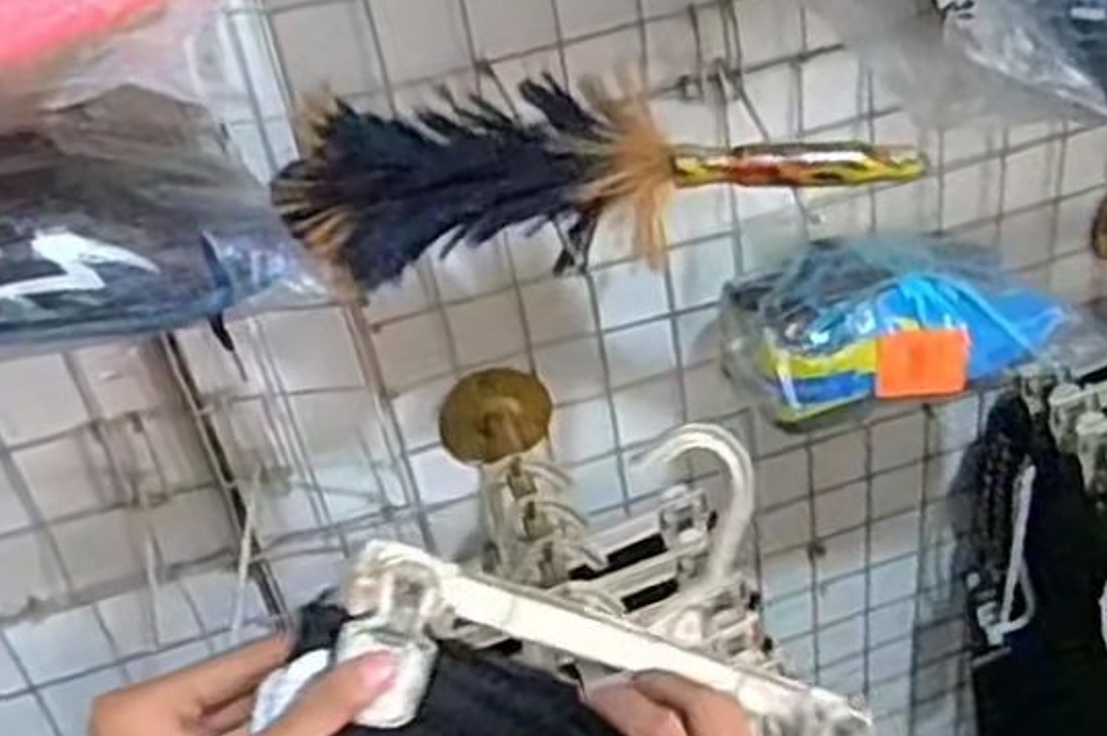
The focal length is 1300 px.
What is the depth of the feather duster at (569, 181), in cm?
66.8
